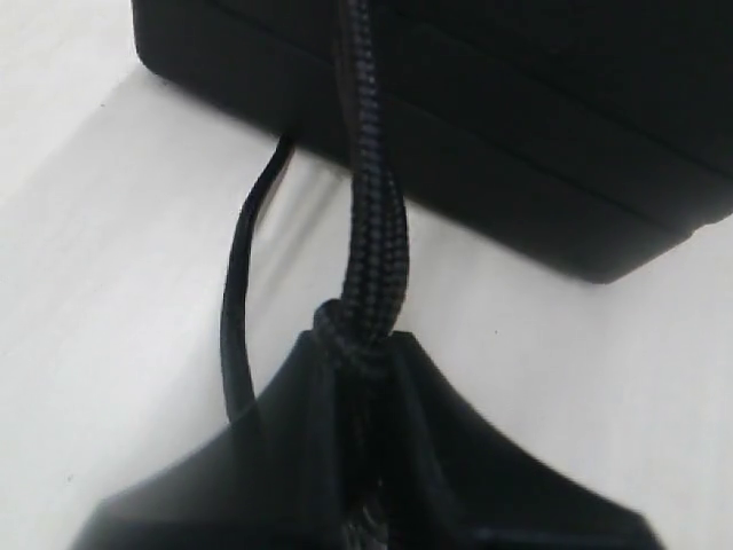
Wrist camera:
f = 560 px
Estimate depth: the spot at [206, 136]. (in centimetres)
approximately 30.5 cm
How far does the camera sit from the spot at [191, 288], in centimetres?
approximately 27.4 cm
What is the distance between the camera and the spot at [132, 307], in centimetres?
approximately 26.6 cm
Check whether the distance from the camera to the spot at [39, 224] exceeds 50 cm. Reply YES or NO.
NO
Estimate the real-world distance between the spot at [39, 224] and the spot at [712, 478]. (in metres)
approximately 0.351 m
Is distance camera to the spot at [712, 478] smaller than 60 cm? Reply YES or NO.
YES
